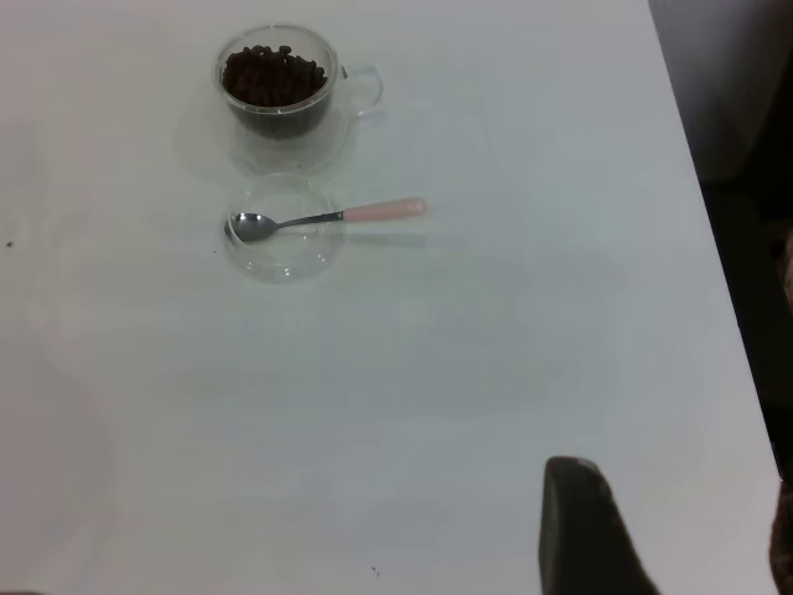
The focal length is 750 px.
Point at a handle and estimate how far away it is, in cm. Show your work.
Pixel: (405, 207)
Edges: (343, 216), (426, 204)
Span in pixels = sqrt((426 - 343)^2 + (216 - 204)^2) = 84 px
True span ≈ 6.3 cm
Depth = focal length * true span / span in pixels = 750 * 6.3 / 84 = 56.2 cm
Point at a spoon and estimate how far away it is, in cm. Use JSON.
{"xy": [252, 228], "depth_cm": 55.2}
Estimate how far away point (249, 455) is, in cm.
47.5
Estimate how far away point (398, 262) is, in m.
0.543
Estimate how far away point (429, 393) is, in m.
0.497
